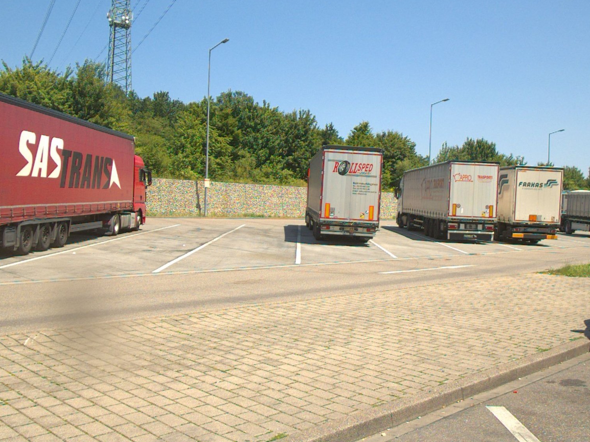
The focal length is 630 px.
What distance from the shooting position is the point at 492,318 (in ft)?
28.5

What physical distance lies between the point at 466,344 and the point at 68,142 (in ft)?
54.1

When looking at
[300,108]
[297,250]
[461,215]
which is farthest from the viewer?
[300,108]

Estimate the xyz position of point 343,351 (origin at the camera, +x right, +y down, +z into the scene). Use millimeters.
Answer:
(496, 1278, 6507)

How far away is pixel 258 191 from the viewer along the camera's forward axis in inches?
2081

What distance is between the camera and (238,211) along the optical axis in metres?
51.0

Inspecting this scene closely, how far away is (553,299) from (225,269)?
8702 millimetres

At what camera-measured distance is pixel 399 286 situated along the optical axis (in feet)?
38.3

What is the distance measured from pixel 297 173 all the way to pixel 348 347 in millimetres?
52713

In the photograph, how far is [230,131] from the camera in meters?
56.1

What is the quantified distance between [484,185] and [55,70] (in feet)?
101

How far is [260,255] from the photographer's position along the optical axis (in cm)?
2082

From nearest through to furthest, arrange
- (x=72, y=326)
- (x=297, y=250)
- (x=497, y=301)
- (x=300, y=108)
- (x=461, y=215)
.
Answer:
(x=72, y=326) < (x=497, y=301) < (x=297, y=250) < (x=461, y=215) < (x=300, y=108)

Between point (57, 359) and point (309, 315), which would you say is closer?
point (57, 359)

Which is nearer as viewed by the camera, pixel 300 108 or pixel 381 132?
pixel 300 108

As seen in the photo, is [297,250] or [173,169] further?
[173,169]

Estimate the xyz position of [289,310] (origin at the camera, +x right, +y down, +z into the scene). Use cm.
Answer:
(-7, 118, 882)

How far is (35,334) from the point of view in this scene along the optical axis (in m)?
6.84

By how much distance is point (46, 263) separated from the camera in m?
16.4

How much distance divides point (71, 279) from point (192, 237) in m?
13.2

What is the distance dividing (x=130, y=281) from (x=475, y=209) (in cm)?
2243

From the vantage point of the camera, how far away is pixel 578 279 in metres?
13.9

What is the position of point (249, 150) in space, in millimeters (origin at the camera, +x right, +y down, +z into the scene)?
(-3988, -5983, 56244)
